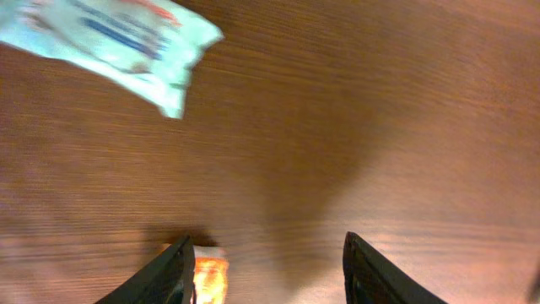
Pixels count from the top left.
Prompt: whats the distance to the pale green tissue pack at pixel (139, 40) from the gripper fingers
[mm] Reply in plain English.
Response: Distance from the fingertips to the pale green tissue pack at pixel (139, 40): 162mm.

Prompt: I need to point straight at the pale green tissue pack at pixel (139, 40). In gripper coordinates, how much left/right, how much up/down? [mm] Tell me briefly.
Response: Shift 87mm left and 59mm up.

